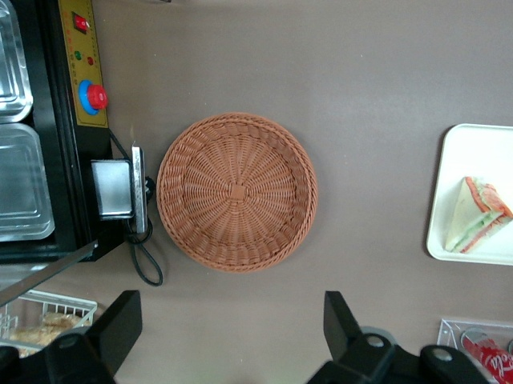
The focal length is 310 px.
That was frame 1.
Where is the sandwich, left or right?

right

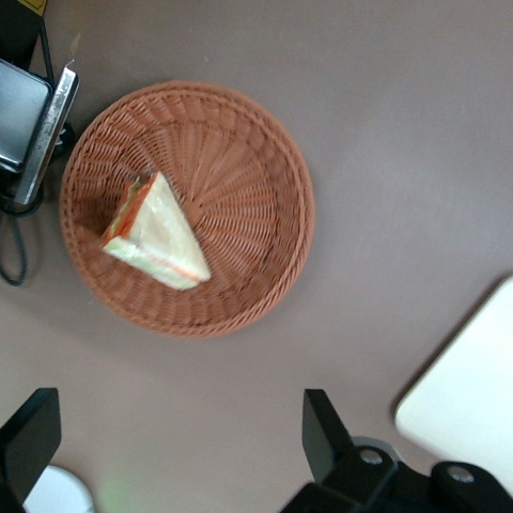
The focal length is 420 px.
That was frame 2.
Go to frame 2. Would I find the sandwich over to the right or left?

left

